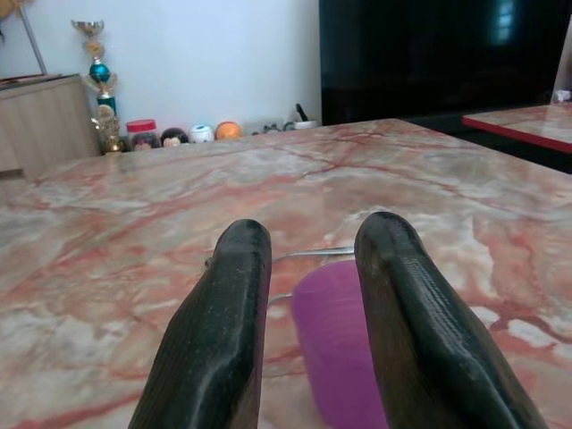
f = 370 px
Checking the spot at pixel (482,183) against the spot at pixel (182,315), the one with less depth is the spot at pixel (182,315).
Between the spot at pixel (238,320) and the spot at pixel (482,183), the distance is 54.7 centimetres.
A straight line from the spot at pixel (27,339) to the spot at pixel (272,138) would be 67.9 centimetres long.
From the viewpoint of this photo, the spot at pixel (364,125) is 93.4 centimetres away.
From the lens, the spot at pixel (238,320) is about 6.2 centimetres away.
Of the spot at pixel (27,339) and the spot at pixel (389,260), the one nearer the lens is the spot at pixel (389,260).
